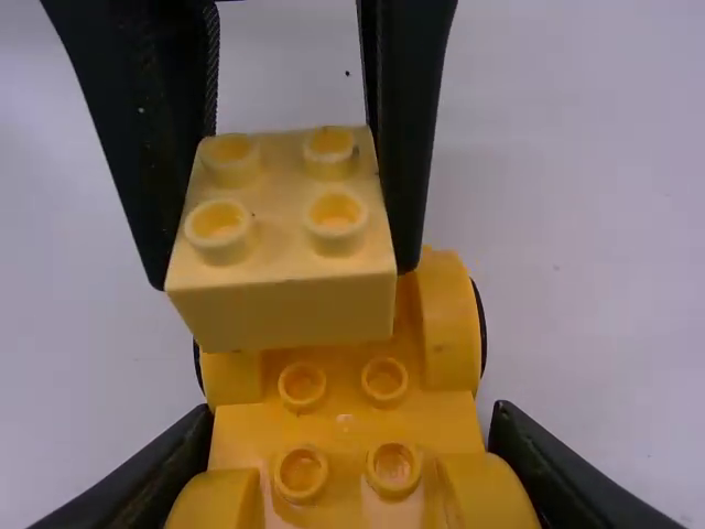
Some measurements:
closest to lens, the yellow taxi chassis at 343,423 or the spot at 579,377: The yellow taxi chassis at 343,423.
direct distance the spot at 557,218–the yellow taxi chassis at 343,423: 0.104 metres.
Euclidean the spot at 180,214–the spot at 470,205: 0.105 metres.
